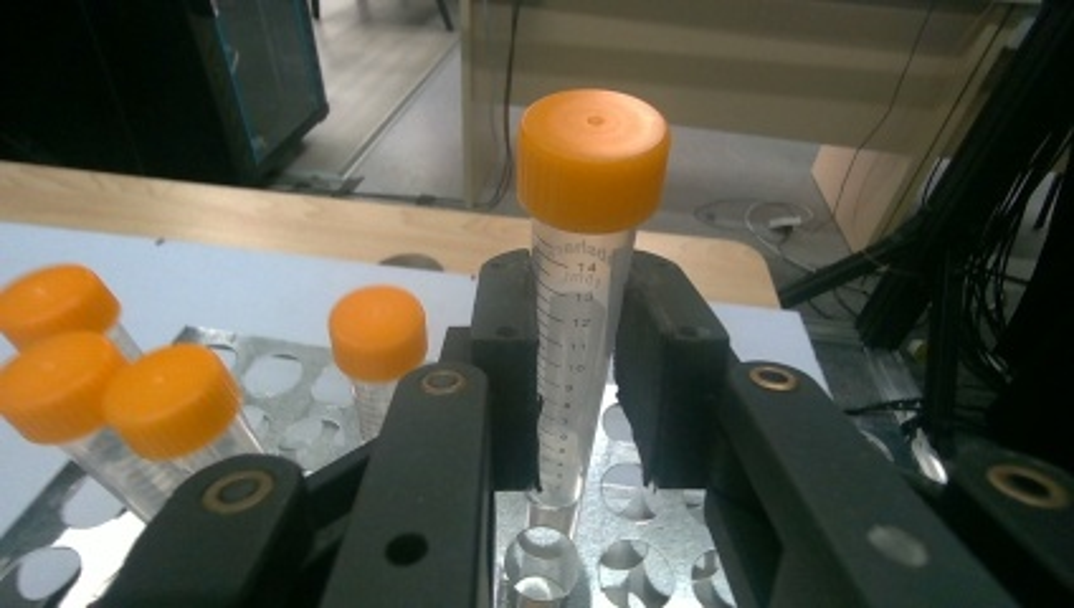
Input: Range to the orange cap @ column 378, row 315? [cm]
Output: about 12.2 centimeters
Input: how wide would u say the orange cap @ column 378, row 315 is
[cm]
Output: about 2.0 centimeters
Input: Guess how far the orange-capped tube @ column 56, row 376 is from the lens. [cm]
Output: about 10.5 centimeters
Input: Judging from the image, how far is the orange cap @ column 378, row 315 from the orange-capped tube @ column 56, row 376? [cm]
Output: about 6.1 centimeters
